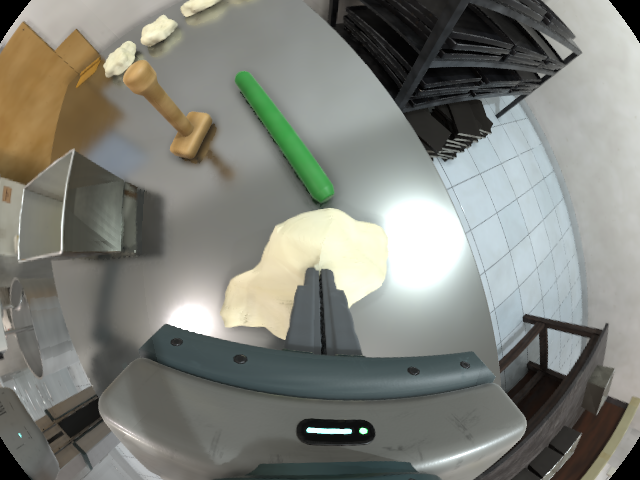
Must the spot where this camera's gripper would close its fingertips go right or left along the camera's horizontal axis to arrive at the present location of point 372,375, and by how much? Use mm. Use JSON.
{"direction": "right", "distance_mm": 19}

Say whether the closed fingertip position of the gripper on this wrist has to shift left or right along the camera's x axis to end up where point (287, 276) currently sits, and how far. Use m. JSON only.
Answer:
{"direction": "left", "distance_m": 0.030}

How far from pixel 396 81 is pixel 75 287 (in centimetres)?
124.7

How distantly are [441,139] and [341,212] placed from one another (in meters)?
1.001

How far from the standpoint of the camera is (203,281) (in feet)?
1.040

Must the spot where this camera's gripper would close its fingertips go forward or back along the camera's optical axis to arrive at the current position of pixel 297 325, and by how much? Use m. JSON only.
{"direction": "back", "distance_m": 0.098}

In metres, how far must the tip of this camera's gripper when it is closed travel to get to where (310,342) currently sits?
0.112

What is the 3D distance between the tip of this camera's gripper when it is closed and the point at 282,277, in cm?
4.1

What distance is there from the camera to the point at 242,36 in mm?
361

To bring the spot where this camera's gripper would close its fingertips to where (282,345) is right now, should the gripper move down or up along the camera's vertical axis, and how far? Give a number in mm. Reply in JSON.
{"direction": "down", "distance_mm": 123}

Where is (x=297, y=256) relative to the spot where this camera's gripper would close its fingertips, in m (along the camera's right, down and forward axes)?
(-0.019, -0.022, 0.004)

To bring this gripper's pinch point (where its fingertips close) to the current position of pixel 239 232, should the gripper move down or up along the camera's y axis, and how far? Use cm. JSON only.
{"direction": "up", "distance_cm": 4.8}

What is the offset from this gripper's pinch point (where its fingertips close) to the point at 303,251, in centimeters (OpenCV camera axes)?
(-1.4, -2.6, 0.2)

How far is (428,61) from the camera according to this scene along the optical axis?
49.0 centimetres

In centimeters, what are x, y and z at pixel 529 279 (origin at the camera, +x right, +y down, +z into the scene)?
(166.0, 31.3, 123.0)

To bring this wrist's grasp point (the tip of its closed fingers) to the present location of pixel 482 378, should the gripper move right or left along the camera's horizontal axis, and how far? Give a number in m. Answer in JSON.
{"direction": "right", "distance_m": 0.061}

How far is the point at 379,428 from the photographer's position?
0.136ft

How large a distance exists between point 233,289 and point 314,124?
0.951 feet

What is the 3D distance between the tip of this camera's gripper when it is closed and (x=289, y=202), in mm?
164

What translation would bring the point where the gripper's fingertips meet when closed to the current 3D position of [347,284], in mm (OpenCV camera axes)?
(30, 9, 25)
